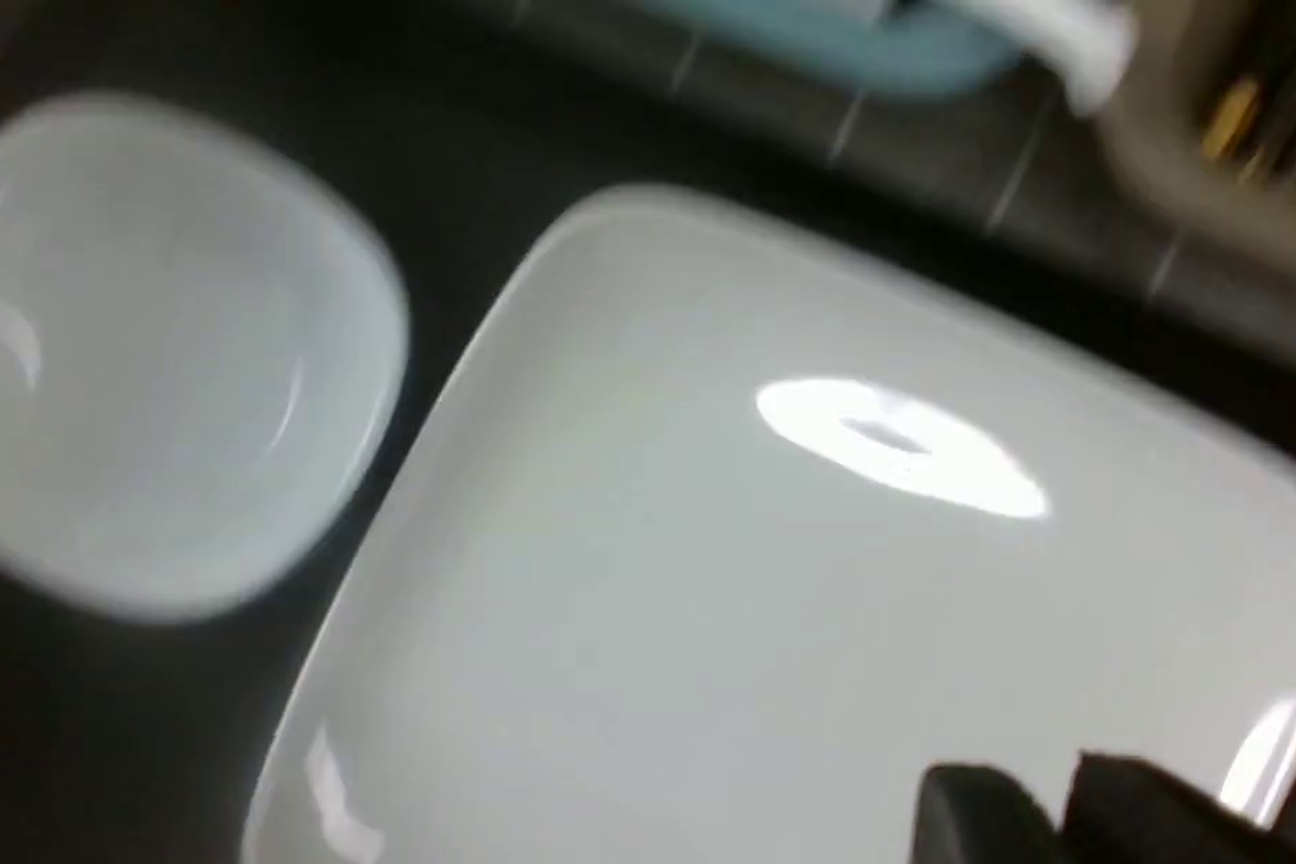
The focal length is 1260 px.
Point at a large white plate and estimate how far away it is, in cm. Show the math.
Pixel: (135, 357)
Edge pixels: (26, 580), (246, 141)
Span in the image = √((246 − 26)² + (580 − 141)²) = 491 px
True span ≈ 13.0 cm
Depth = focal length × true span ÷ span in the image = 1260 × 13.0 ÷ 491 = 33.4 cm
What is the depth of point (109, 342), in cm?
33.9
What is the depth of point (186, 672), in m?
0.339
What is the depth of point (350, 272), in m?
0.338
